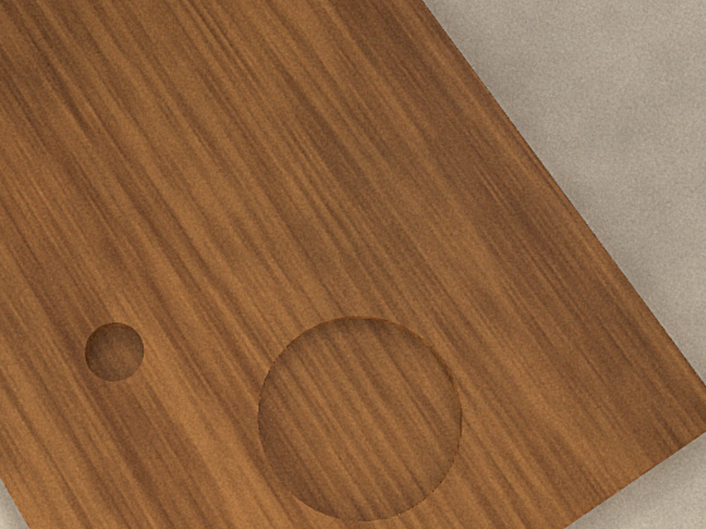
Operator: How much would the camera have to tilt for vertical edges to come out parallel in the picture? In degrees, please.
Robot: 76 degrees
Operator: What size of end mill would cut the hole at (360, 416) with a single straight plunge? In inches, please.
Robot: 2 in
